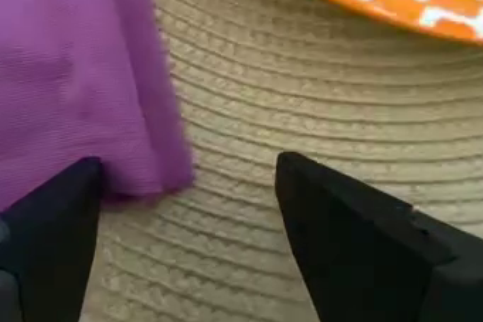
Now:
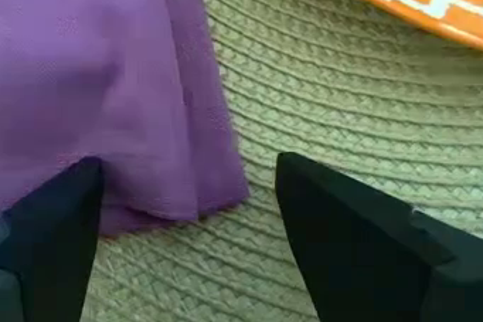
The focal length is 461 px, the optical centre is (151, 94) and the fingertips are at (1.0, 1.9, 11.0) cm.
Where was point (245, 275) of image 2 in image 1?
[192, 256]
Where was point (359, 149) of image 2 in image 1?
[302, 131]
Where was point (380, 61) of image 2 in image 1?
[319, 45]
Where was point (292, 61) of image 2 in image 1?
[237, 48]
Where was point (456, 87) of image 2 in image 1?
[391, 67]
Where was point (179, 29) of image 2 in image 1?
[127, 21]
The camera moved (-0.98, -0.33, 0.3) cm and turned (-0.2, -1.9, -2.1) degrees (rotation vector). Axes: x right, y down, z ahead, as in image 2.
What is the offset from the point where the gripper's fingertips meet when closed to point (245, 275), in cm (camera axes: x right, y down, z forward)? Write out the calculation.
Match in image 1: (192, 256)
Lens distortion: small
With the camera's turn undone = (192, 256) rotated by (0.2, 1.9, 2.1) degrees = (201, 256)
Shift in x = 201 - 245 = -44 px
Pixels from centre = 201 - 151 = 50 px
Depth = (focal length * move right - pixels from centre * move ahead) / shift = (461 * (-0.98) - 50 * 0.3) / (-44) = (-451.78 - 15) / (-44) = -466.78 / (-44) = 10.6 cm
Right of the camera = (x - centre x) * depth / focal length = (245 - 151) * 10.6 / 461 = 2.2 cm
Down from the camera = (y - centre y) * depth / focal length = (275 - 94) * 10.6 / 461 = 4.2 cm
Offset = (right, down, depth) - fingertips = (2.2, 4.2, 10.6) - (1.0, 1.9, 11.0) = (1.2, 2.3, -0.4) cm
If I closed now, would that point be between the fingertips? no
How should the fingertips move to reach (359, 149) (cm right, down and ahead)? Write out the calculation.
Match in image 1: (302, 131)
Lens distortion: small
With the camera's turn undone = (302, 131) rotated by (0.2, 1.9, 2.1) degrees = (318, 136)
Shift in x = 318 - 359 = -41 px
Pixels from centre = 318 - 151 = 167 px
Depth = (focal length * move right - pixels from centre * move ahead) / shift = (461 * (-0.98) - 167 * 0.3) / (-41) = (-451.78 - 50.1) / (-41) = -501.88 / (-41) = 12.2 cm
Right of the camera = (x - centre x) * depth / focal length = (359 - 151) * 12.2 / 461 = 5.5 cm
Down from the camera = (y - centre y) * depth / focal length = (149 - 94) * 12.2 / 461 = 1.5 cm
Offset = (right, down, depth) - fingertips = (5.5, 1.5, 12.2) - (1.0, 1.9, 11.0) = (4.5, -0.4, 1.2) cm
If I closed now, would that point be between the fingertips? maybe
